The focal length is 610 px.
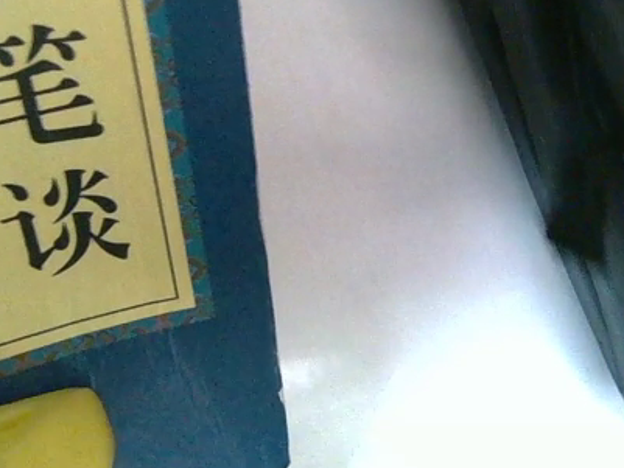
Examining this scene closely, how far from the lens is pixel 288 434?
0.129m

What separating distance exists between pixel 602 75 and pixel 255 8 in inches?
2.49

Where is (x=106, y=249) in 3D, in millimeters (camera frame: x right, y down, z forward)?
(-31, 2, 95)

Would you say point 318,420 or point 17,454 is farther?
point 318,420

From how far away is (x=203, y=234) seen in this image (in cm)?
10.2

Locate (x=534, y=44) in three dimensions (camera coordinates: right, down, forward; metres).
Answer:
(0.040, -0.034, 0.106)

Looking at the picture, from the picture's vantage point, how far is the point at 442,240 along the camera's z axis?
136 millimetres

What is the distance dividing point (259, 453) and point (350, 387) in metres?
0.025

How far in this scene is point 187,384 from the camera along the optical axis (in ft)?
0.356

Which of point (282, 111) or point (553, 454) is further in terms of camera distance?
point (553, 454)

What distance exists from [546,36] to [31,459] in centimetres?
10.3

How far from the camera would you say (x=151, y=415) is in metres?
0.107

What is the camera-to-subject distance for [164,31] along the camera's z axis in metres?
0.089

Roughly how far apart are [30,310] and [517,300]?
113mm

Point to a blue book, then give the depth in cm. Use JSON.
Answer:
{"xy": [45, 131], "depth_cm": 8.6}

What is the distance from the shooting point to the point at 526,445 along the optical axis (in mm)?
175

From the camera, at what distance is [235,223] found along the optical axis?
0.104 metres

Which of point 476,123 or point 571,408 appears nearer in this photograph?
point 476,123
